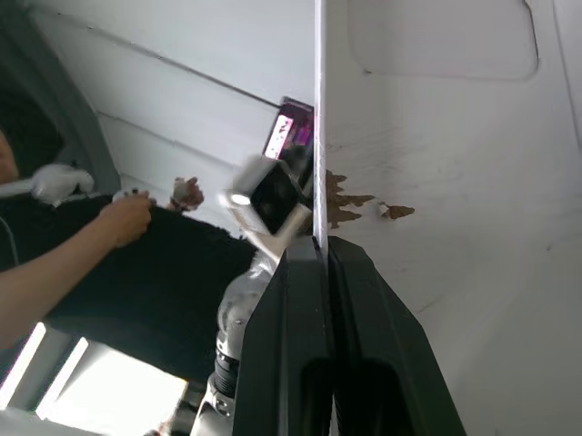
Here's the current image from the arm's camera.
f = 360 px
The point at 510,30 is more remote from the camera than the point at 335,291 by 75 mm.
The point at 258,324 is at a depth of 68 mm.
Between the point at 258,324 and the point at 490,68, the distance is 136 mm.
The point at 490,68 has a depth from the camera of 139 mm.
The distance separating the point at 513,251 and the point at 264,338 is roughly 99 mm.
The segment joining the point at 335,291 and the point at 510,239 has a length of 83 mm.
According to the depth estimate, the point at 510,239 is 122 mm from the camera.
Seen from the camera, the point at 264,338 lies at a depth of 65 mm.
